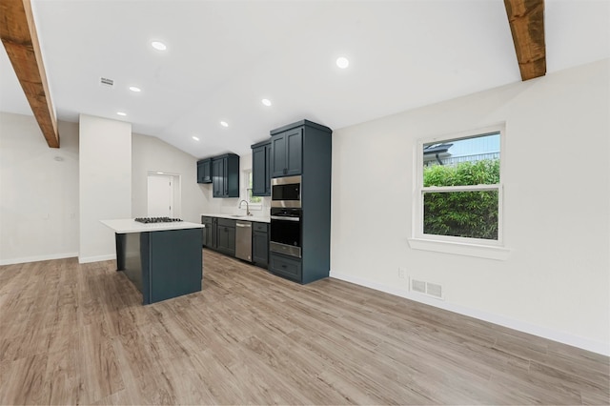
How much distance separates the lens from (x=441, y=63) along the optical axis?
98.3 inches

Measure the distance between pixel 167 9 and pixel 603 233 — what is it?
430 centimetres

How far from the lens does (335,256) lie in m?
4.13

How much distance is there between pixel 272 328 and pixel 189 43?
3.17 meters

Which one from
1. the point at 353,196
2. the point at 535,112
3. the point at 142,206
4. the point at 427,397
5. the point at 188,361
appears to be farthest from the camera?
the point at 142,206

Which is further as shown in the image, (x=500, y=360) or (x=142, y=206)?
(x=142, y=206)

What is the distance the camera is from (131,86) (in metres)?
3.88

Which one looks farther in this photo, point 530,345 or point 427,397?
point 530,345

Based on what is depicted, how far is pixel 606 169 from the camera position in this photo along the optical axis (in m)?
2.07

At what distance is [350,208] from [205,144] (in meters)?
4.31

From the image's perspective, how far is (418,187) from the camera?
3258 mm

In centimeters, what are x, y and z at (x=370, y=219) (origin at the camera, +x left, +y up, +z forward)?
(-95, -24, 364)

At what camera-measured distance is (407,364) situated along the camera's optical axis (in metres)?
1.94

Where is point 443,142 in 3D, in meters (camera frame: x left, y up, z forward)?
(-1.72, 0.75, 3.11)

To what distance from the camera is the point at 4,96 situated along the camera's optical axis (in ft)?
13.5

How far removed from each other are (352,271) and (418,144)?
80.9 inches

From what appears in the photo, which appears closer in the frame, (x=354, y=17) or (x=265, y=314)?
(x=354, y=17)

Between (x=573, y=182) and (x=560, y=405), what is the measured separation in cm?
175

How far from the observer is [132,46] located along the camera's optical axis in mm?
2883

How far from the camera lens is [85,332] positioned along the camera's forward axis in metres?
2.38

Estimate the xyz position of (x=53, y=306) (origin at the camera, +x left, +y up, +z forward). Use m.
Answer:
(2.94, -1.21, 2.94)

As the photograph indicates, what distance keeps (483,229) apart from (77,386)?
150 inches

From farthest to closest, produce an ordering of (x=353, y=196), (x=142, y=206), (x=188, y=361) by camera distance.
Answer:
(x=142, y=206)
(x=353, y=196)
(x=188, y=361)
